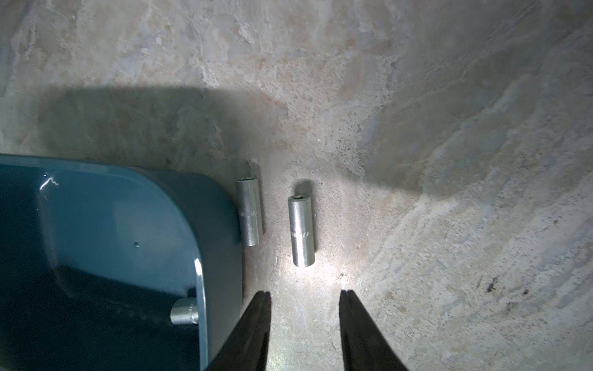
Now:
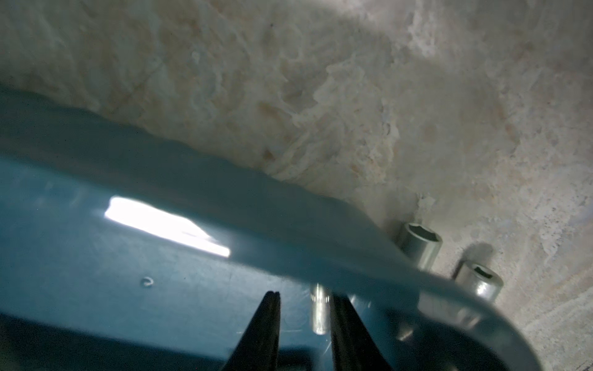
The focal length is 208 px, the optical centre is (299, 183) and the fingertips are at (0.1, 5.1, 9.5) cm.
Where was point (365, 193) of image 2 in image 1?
[218, 167]
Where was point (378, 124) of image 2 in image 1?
[208, 128]
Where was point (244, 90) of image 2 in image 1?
[151, 135]
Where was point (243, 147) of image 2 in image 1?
[158, 161]
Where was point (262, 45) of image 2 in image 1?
[151, 113]
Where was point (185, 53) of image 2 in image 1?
[128, 128]
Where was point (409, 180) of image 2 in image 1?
[237, 152]
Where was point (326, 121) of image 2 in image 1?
[186, 136]
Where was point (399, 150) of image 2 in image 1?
[224, 137]
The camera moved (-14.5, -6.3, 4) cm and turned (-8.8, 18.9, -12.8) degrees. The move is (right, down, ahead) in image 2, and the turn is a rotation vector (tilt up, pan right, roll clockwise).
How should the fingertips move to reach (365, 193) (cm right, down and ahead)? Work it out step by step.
Same point in image 1: (218, 167)
Lens distortion: small
With the camera's turn undone = (218, 167) rotated by (8.8, -18.9, 12.8) degrees = (131, 96)
Shift in x = 131 - 365 = -234 px
Pixels from centre = 131 - 299 = -168 px
Depth = (focal length * move right - pixels from centre * move ahead) / shift = (208 * (-14.5) - (-168) * 4) / (-234) = (-3016 - (-672)) / (-234) = -2344 / (-234) = 10.0 cm
Right of the camera = (x - centre x) * depth / focal length = (365 - 299) * 10.0 / 208 = 3.2 cm
Down from the camera = (y - centre y) * depth / focal length = (193 - 183) * 10.0 / 208 = 0.5 cm
From the fingertips = (right, down, depth) - fingertips = (3.2, 0.5, 10.0) - (0.1, 5.1, 9.5) = (3.1, -4.6, 0.5) cm
If I closed now, would that point be between the fingertips? no
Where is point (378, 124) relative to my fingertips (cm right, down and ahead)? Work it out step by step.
Same point in image 1: (208, 128)
Lens distortion: small
With the camera's turn undone = (208, 128) rotated by (8.8, -18.9, 12.8) degrees = (123, 39)
Shift in x = 123 - 378 = -255 px
Pixels from centre = 123 - 299 = -176 px
Depth = (focal length * move right - pixels from centre * move ahead) / shift = (208 * (-14.5) - (-176) * 4) / (-255) = (-3016 - (-704)) / (-255) = -2312 / (-255) = 9.1 cm
Right of the camera ≈ 3.4 cm
Down from the camera ≈ -2.4 cm
From the fingertips = (right, down, depth) - fingertips = (3.4, -2.4, 9.1) - (0.1, 5.1, 9.5) = (3.3, -7.5, -0.4) cm
If I closed now, would that point be between the fingertips? no
